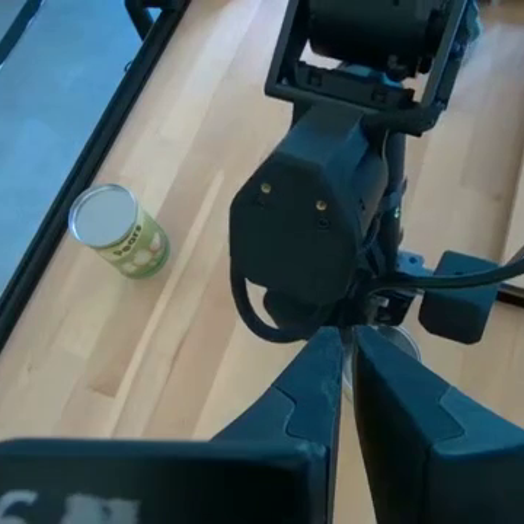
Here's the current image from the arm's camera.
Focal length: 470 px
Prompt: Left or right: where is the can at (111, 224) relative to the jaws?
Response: The answer is left.

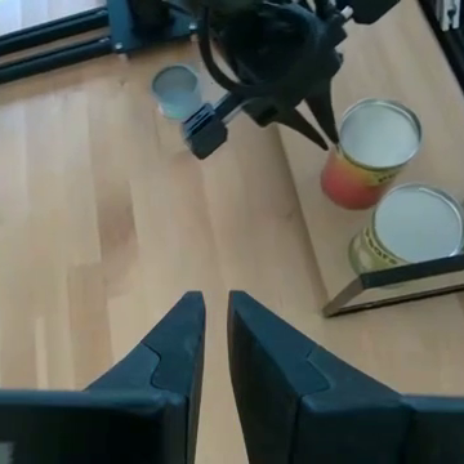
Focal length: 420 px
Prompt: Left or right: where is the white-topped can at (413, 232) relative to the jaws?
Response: The answer is right.

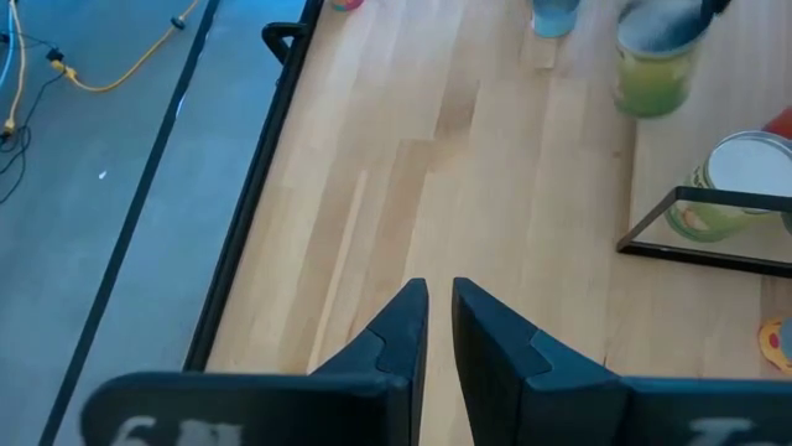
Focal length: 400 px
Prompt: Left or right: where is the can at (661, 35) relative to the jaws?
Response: The answer is right.

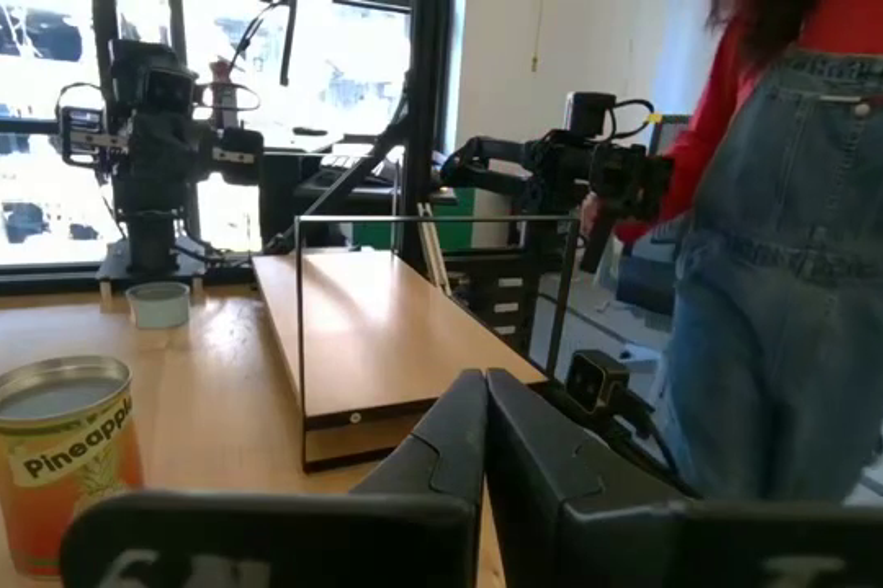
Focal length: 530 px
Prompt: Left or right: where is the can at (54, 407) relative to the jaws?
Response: The answer is left.

